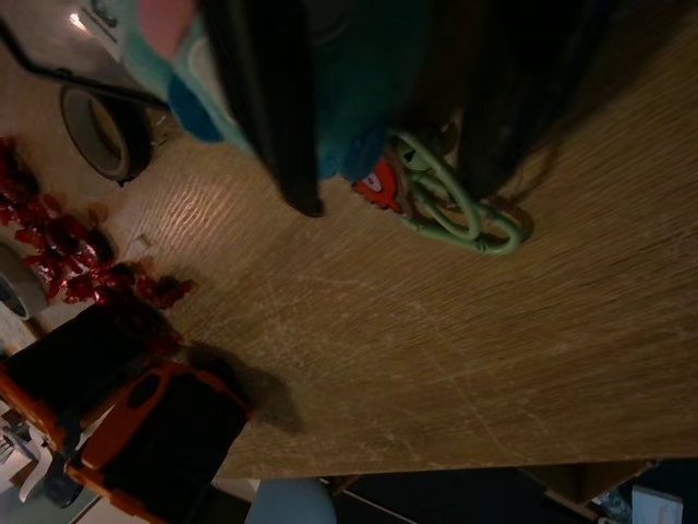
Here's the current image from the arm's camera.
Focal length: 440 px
how far is the tape roll at (105, 132) from the spot at (618, 20) in real life
Give it in mm. Just the number. 206
Okay, the tape roll at (105, 132) versus the spot at (618, 20): which one's closer to the camera? spot at (618, 20)
How much is the distance from the spot at (311, 441) to the spot at (185, 317) in mm? Just the number. 124
Give the depth of the spot at (315, 402) relative to the camera. Give it in mm. Just the number. 278
